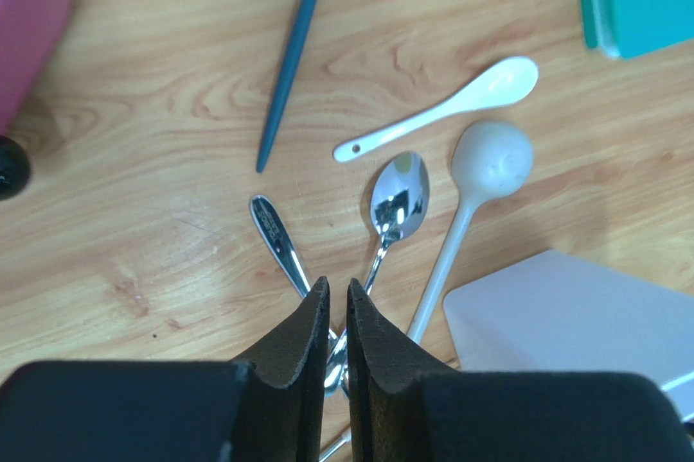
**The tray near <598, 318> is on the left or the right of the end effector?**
right

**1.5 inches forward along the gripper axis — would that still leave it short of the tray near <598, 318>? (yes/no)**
no

